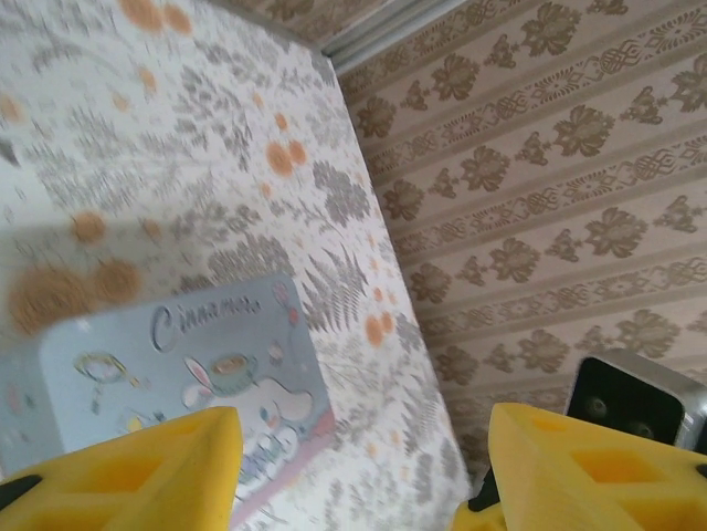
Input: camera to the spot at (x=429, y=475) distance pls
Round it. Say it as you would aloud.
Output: Fifty-seven centimetres
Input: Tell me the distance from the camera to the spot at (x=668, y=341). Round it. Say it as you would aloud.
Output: Fifty-six centimetres
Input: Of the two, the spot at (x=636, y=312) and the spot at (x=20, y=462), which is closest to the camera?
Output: The spot at (x=20, y=462)
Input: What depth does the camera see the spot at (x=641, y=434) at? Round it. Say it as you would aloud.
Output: Sixteen centimetres
